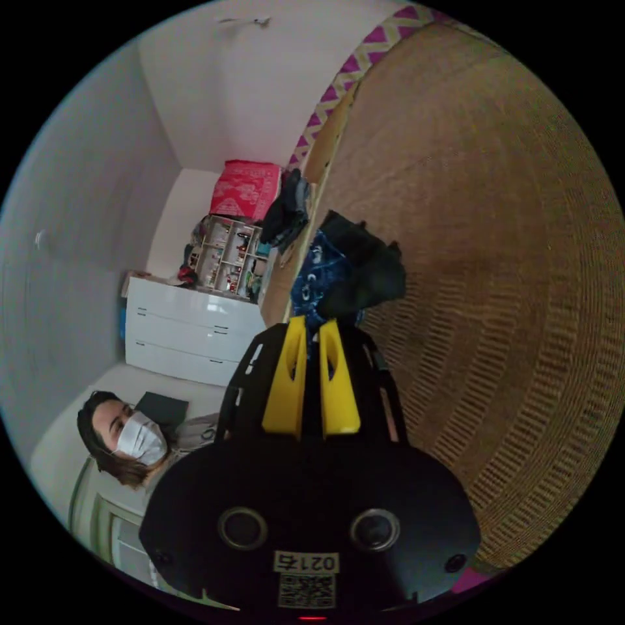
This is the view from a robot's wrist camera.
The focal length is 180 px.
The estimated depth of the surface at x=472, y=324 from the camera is 0.5 ft.
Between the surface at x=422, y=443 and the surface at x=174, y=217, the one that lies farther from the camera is the surface at x=174, y=217.
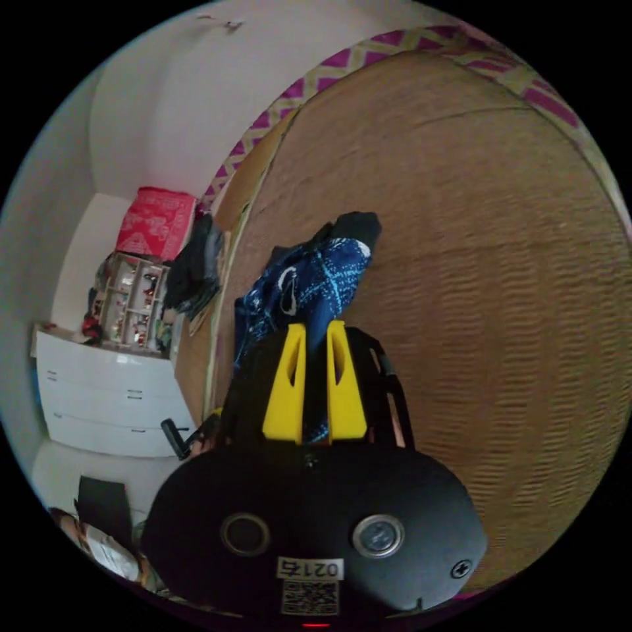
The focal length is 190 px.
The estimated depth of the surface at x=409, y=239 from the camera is 0.7 ft.
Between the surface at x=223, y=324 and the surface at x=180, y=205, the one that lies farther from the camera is the surface at x=180, y=205.
